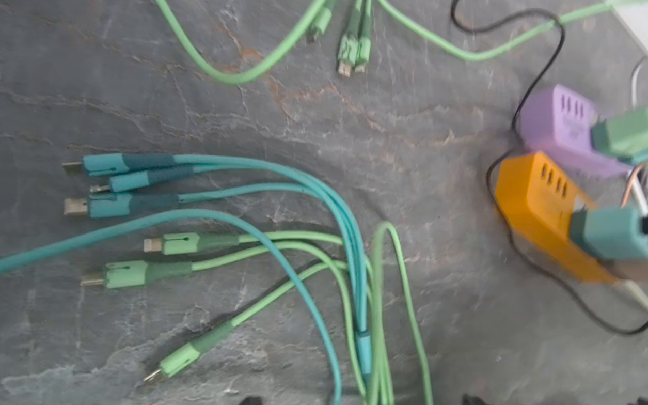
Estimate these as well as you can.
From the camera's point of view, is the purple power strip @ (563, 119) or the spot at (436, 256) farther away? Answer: The purple power strip @ (563, 119).
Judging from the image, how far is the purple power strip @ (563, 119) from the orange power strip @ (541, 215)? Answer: 90 millimetres.
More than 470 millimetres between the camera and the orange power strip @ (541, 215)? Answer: No.
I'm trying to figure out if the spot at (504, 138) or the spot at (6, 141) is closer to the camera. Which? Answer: The spot at (6, 141).
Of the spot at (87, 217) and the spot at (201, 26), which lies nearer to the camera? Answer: The spot at (87, 217).
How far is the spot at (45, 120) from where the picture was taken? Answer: 152 millimetres.
